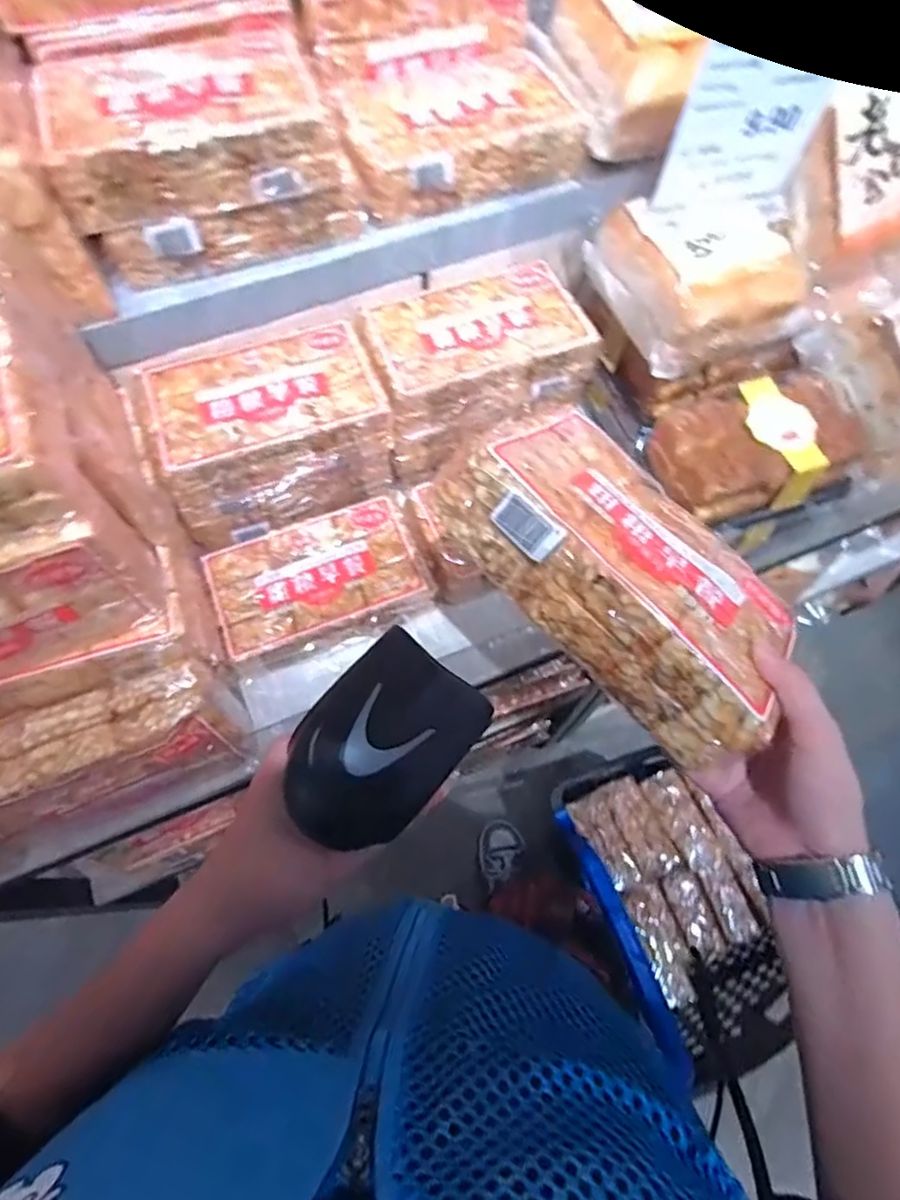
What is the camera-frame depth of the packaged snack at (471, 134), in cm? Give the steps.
Edges: (349, 159), (583, 109)
Actual span across the line of sight ≈ 24.7 cm
Span in the image = √((583 - 349)² + (159 - 109)²) = 239 px
Focal length ≈ 620 px
Distance = focal length × actual span / span in the image = 620 × 24.7 / 239 = 64.1 cm
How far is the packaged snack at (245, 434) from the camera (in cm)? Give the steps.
Edges: (157, 472), (386, 395)
Actual span across the line of sight ≈ 26.6 cm
Span in the image = √((386 - 157)² + (472 - 395)²) = 242 px
Distance = focal length × actual span / span in the image = 620 × 26.6 / 242 = 68.1 cm
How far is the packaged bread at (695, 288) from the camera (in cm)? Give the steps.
Edges: (585, 273), (808, 273)
Actual span across the line of sight ≈ 23.3 cm
Span in the image = 808 - 585 = 223 px
Distance = focal length × actual span / span in the image = 620 × 23.3 / 223 = 64.8 cm
